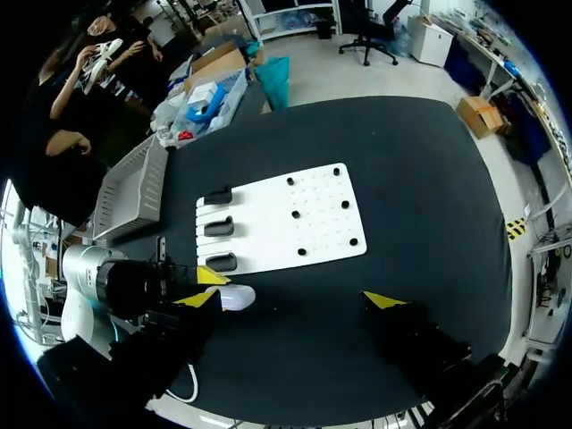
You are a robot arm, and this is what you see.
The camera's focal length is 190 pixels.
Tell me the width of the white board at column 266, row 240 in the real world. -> It measures about 15.5 cm.
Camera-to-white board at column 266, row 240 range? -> The depth is 30.7 cm.
